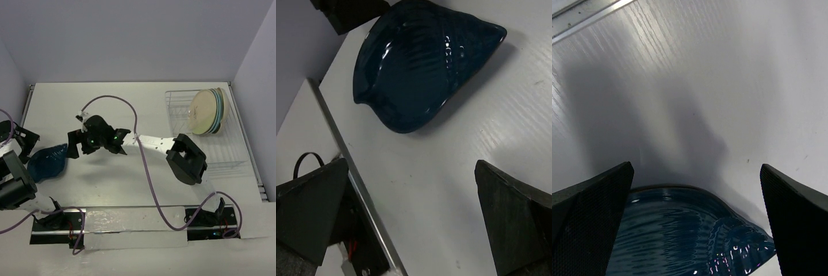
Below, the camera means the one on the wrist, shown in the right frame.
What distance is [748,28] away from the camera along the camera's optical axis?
0.159m

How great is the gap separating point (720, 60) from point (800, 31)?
7.2 cm

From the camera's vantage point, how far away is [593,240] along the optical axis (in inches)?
3.95

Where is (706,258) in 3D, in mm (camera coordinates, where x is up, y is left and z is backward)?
(-111, -16, -206)

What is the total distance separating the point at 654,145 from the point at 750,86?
0.287 feet

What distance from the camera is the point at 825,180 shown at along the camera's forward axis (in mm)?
248

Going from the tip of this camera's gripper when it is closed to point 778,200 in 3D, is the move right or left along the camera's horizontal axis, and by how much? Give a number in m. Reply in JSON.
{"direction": "right", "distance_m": 0.041}

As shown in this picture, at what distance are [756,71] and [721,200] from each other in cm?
11.7

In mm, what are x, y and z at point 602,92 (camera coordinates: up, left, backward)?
(29, 56, -148)

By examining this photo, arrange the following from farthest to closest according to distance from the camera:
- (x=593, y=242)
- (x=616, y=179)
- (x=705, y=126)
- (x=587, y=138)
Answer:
(x=705, y=126), (x=587, y=138), (x=616, y=179), (x=593, y=242)

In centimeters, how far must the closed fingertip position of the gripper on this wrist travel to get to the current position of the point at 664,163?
3.9

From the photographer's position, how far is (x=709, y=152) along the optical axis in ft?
0.617

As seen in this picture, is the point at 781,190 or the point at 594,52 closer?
the point at 781,190

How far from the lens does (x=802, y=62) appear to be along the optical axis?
0.182 metres

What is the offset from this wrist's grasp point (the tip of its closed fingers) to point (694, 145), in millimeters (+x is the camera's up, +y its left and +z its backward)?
(13, 0, -32)

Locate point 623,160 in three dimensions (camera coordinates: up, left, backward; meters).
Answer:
(-0.017, 0.049, -0.169)

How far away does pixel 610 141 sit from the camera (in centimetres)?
16.1

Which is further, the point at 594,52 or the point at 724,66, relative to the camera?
the point at 724,66

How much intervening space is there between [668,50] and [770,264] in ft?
0.914

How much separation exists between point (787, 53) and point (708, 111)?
79 millimetres

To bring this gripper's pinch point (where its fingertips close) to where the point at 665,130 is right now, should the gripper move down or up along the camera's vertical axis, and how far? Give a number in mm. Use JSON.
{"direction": "up", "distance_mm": 24}

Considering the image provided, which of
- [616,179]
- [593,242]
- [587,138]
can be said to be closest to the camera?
[593,242]

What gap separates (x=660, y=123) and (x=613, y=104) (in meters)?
0.034

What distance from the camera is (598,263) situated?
0.346 ft

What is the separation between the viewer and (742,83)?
6.82 inches

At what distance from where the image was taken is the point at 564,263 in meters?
0.082
